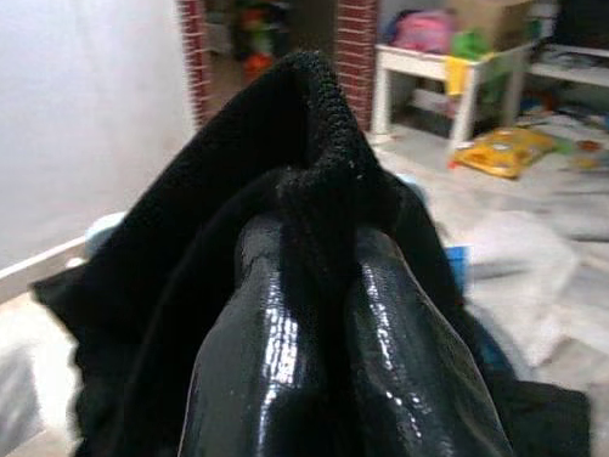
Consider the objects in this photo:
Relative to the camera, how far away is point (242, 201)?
0.103m

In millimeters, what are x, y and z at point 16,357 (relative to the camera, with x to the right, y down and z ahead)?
(-651, 293, 1087)

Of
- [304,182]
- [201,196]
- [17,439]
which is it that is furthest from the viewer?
[17,439]

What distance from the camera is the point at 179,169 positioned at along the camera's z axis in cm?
11.1

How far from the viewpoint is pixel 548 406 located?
0.341 metres

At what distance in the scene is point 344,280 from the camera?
0.070m

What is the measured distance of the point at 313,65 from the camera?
0.327 feet

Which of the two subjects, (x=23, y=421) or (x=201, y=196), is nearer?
(x=201, y=196)

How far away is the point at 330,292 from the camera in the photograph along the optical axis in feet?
0.227

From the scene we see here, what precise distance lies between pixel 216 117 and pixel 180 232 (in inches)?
1.12

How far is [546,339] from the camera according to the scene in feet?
3.733

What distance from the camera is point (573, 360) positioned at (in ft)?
3.577

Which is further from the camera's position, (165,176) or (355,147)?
(165,176)

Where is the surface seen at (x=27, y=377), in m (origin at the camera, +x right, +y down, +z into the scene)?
(-0.602, 0.323, 1.047)

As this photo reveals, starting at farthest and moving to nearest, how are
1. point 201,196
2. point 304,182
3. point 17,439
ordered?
point 17,439
point 201,196
point 304,182

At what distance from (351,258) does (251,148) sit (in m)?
0.045

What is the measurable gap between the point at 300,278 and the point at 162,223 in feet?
0.191

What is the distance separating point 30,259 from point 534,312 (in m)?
1.258

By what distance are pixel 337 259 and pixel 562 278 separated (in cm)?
140.4

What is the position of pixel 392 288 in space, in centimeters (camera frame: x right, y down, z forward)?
(1.1, 0.8, 6.6)

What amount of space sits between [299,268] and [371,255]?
0.011 m

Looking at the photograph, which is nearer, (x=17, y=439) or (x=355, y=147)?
(x=355, y=147)

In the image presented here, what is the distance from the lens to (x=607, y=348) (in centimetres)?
111.5
